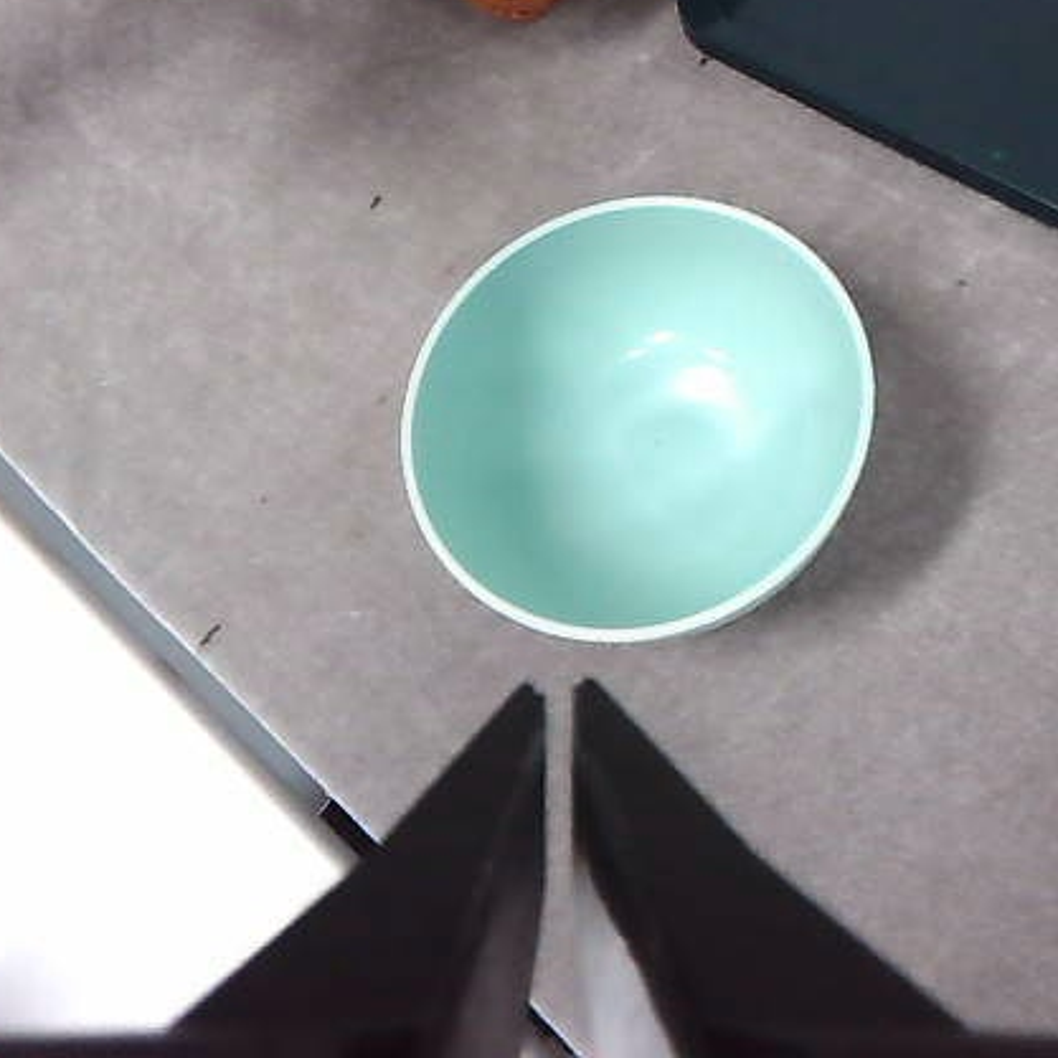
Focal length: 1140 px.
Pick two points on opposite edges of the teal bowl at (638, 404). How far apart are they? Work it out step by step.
Actual size ≈ 11.9 cm
Opposite edges: (404, 419), (871, 419)
Size in the image = 871 − 404 = 467 px
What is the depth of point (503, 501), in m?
0.326
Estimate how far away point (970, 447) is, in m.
0.312
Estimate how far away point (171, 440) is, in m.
0.391
